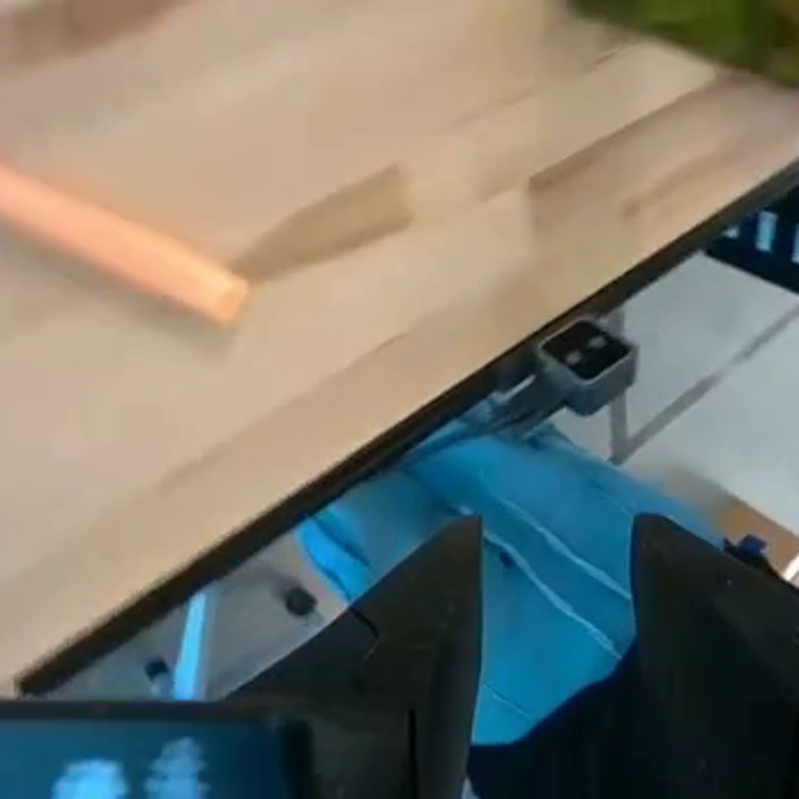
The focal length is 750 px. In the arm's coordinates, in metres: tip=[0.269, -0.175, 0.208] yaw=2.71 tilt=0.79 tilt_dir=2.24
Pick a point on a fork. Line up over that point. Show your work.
Fork: pixel (58, 217)
Going straight down, the gripper lands at: (69, 162)
Error right in the picture: about -0.009 m
Error up in the picture: about -0.016 m
Picture right, in the arm's axes = (cos(yaw), sin(yaw)) = (cos(2.71), sin(2.71)) = (-0.908, 0.418)
Picture up, in the arm's axes = (-sin(yaw), cos(yaw)) = (-0.418, -0.908)
Move = error right * picture right + error up * picture up = -0.009 * (-0.908, 0.418) + (-0.016) * (-0.418, -0.908) = (0.015, 0.011) m
New position = tip + move = (0.269, -0.175) + (0.015, 0.011) = (0.284, -0.164) m
Distance to move = sqrt(0.015^2 + 0.011^2) = 0.019 m
Lined up already (within 0.02 m)? 0.019 < 0.02, so yes
